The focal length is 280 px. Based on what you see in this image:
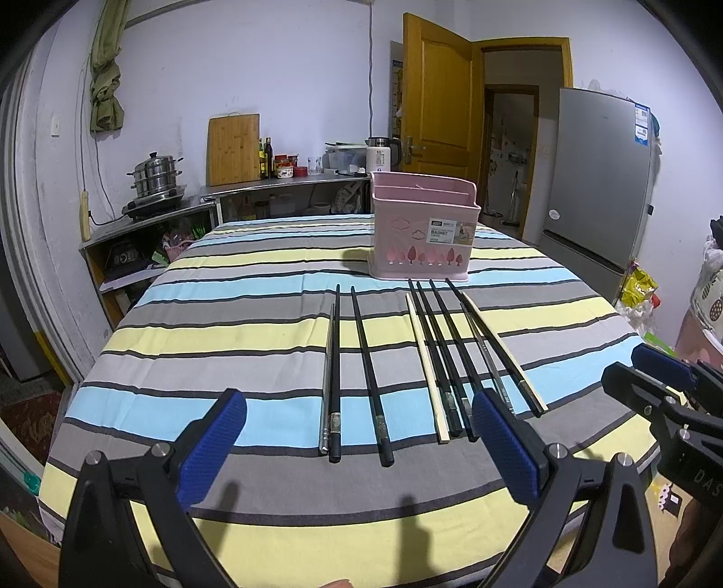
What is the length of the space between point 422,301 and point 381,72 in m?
2.061

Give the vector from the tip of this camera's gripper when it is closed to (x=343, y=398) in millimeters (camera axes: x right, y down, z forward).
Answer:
(-11, 33, 78)

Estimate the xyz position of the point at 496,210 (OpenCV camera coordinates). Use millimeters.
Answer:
(2023, -1460, 3495)

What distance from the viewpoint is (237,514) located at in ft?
0.401

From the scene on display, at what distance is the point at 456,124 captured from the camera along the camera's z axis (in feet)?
5.252

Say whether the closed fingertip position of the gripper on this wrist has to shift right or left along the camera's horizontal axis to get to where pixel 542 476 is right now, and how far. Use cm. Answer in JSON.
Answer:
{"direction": "right", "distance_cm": 5.2}

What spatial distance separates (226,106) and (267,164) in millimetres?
495

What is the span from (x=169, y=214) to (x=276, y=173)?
2.428ft

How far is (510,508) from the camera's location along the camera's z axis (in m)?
0.123

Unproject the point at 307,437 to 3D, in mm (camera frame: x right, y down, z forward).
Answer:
(-35, 88, 177)

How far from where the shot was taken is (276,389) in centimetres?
21.2

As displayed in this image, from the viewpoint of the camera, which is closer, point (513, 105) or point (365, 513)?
point (365, 513)

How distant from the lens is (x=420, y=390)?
0.708 feet

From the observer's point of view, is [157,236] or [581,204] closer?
[581,204]

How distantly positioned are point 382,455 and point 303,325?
0.160 metres

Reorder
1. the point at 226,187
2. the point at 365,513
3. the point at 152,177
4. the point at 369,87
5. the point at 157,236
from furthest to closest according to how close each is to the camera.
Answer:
the point at 369,87, the point at 226,187, the point at 157,236, the point at 152,177, the point at 365,513

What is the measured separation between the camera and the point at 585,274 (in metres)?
0.948

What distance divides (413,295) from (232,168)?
1.532 metres

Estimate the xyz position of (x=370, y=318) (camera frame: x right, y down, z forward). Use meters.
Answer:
(0.014, 0.009, 0.300)

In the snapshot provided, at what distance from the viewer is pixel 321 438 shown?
17.5cm

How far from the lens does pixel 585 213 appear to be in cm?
87.4

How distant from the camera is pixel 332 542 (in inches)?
4.48

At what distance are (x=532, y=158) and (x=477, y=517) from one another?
11.233ft

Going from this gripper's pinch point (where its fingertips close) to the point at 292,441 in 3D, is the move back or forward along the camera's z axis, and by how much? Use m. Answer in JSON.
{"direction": "forward", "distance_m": 0.043}

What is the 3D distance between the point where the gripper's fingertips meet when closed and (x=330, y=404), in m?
0.082

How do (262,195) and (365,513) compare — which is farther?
(262,195)

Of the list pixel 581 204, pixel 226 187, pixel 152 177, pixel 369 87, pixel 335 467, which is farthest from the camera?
pixel 369 87
